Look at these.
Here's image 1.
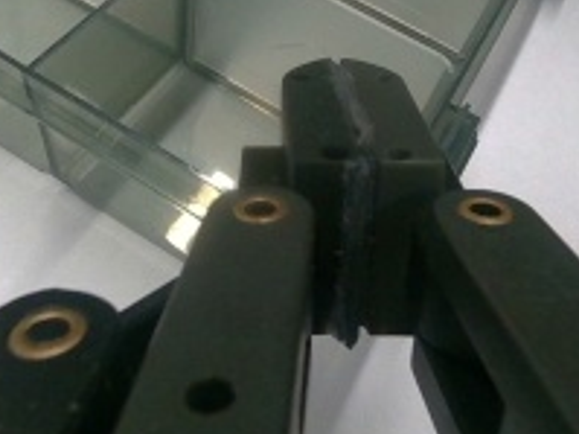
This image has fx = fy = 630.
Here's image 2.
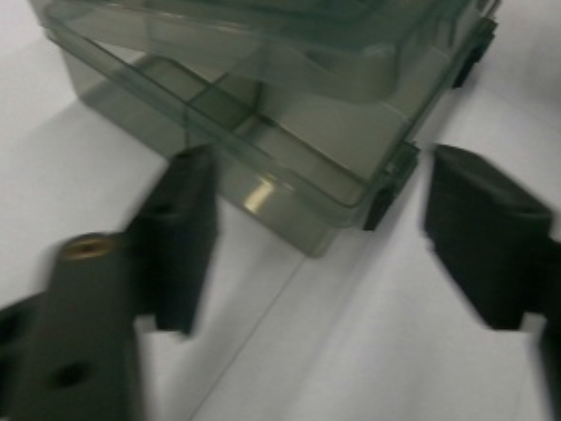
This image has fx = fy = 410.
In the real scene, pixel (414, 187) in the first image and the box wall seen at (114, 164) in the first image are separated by 0.05 metres, point to point.
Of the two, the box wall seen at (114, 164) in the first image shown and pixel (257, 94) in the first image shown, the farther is pixel (257, 94) in the first image shown.
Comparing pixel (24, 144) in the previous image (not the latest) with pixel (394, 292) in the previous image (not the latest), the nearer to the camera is pixel (394, 292) in the previous image (not the latest).
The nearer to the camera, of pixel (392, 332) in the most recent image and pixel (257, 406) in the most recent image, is pixel (257, 406) in the most recent image.
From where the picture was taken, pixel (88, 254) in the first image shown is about 0.14 metres away.
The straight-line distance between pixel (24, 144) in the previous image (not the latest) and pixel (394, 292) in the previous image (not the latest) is 0.09 metres.
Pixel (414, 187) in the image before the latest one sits 0.08 metres from the camera.
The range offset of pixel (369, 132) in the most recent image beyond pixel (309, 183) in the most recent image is 0.04 metres.
